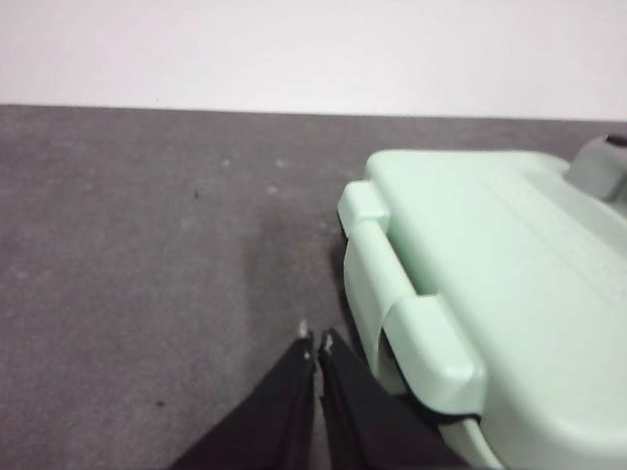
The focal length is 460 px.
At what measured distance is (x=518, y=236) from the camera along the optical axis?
252mm

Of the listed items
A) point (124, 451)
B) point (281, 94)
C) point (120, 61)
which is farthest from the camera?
point (281, 94)

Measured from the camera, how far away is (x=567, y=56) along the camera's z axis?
0.73 m

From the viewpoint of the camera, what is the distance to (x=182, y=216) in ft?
1.36

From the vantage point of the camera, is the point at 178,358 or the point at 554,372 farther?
the point at 178,358

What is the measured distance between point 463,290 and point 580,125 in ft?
2.21

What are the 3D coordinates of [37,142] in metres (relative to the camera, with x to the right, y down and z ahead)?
(-0.321, -0.108, 0.539)

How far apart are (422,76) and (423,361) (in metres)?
0.62

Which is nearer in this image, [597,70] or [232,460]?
[232,460]

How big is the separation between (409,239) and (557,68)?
2.127 feet

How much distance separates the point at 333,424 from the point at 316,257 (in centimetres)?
26.7

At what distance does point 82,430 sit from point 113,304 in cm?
9.5

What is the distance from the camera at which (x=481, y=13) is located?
67.6cm

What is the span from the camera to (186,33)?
627 millimetres

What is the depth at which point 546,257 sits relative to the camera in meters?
0.23

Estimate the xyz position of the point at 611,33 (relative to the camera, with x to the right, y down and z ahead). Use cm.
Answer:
(47.2, -32.0, 71.8)

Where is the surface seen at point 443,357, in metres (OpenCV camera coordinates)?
(0.052, 0.049, 0.183)

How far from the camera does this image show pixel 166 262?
1.154 ft

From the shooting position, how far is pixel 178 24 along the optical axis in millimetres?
620

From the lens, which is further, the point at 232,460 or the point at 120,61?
the point at 120,61

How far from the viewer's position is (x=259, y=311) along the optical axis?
0.31 metres

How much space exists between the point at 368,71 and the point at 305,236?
1.317 feet

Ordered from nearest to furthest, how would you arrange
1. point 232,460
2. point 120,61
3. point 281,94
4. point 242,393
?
point 232,460 < point 242,393 < point 120,61 < point 281,94
